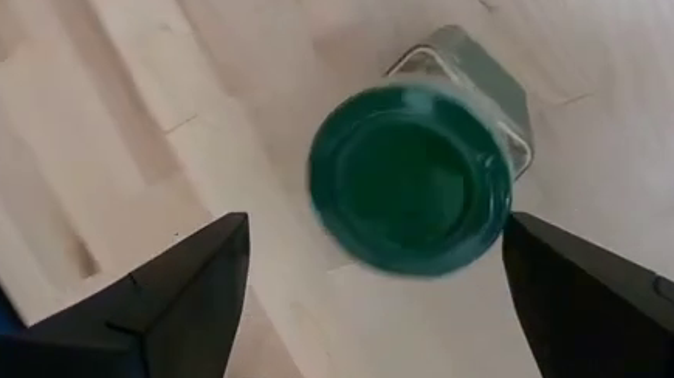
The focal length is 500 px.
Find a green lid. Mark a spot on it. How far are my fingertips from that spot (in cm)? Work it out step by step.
Where the fingertips would meet: at (376, 229), depth ≈ 10.9 cm
Green lid: at (411, 178), depth ≈ 10.3 cm
Ahead = object depth - fingertip depth = 10.3 - 10.9 = -0.6 cm
Right of the fingertips ≈ 0.7 cm
Down from the fingertips ≈ -1.1 cm
Total distance = √(ahead² + right² + down²) = √((-0.6)² + 0.7² + (-1.1)²) = 1.4 cm
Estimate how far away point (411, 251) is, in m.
0.107
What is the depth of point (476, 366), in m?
0.233
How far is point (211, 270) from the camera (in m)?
0.079
